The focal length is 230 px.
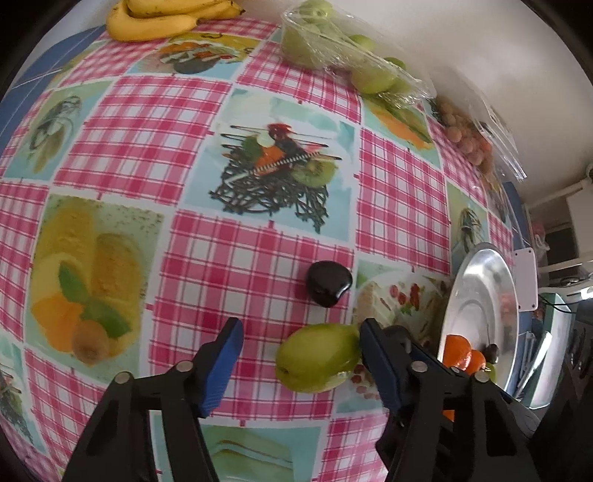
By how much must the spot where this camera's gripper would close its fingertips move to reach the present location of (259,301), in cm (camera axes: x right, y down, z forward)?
(-2.4, -1.1, 0.0)

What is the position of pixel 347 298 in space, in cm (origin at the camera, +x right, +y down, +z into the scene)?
(3.2, 2.5, 15.1)

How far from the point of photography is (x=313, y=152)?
160 mm

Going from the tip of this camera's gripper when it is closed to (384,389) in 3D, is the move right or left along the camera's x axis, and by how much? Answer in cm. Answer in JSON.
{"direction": "right", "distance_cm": 3.5}

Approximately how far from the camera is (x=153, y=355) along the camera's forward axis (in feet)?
0.339

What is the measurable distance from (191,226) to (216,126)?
7.9cm

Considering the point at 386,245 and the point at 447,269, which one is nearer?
the point at 386,245

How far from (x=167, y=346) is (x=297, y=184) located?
0.134 meters

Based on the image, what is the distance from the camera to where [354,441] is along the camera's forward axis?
0.133 m

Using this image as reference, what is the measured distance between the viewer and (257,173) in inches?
5.63

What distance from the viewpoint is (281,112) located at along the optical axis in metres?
0.157

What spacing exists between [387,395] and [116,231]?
0.166 meters

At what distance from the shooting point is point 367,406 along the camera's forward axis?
0.142 metres

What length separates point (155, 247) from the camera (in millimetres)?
114

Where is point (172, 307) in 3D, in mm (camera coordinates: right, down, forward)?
(-72, 27, 113)

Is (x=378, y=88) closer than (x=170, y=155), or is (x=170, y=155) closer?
(x=170, y=155)

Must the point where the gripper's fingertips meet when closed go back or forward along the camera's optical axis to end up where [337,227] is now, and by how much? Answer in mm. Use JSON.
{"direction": "forward", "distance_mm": 26}

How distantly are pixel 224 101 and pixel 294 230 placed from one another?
12.2 centimetres

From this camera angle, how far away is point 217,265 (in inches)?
4.95

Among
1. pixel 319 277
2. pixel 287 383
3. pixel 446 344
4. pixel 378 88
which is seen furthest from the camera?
pixel 378 88

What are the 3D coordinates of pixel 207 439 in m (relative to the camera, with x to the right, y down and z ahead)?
(-0.058, 0.112, 0.102)

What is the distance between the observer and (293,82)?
0.166m

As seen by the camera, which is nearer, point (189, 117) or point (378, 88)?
point (189, 117)

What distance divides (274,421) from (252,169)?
16.7cm

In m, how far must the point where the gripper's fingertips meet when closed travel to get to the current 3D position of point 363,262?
0.064

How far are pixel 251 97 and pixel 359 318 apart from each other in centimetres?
19.3

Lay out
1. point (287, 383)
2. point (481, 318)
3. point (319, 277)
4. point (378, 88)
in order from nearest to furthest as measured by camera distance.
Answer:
point (287, 383)
point (319, 277)
point (378, 88)
point (481, 318)
